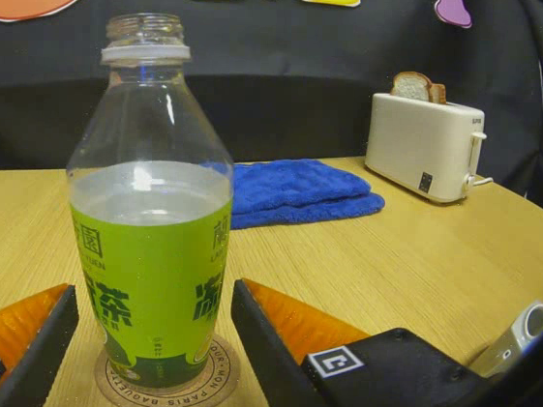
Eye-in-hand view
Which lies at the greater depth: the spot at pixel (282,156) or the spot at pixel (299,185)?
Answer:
spot at pixel (282,156)
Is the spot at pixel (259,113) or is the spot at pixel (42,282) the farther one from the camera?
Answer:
spot at pixel (259,113)
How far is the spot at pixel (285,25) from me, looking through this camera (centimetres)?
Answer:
43.1
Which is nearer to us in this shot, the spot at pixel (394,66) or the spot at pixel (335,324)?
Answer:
spot at pixel (335,324)
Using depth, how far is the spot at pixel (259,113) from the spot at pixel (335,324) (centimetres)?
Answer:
42.7
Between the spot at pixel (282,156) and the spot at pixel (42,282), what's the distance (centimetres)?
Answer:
43.6
